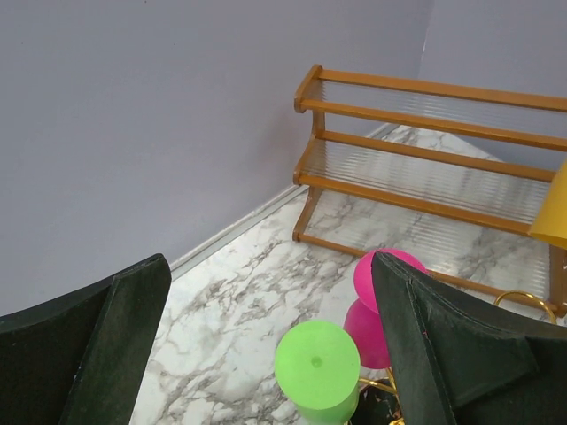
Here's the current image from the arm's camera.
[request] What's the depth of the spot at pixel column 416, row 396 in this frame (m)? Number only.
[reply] 0.102
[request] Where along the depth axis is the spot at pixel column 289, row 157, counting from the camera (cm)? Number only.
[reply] 79.2
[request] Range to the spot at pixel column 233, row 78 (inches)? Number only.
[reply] 22.9
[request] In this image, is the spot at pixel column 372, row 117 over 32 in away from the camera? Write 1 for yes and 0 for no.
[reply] 0
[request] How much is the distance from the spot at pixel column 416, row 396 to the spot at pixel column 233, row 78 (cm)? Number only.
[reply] 57.2
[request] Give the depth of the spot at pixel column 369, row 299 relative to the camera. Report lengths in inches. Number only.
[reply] 13.1
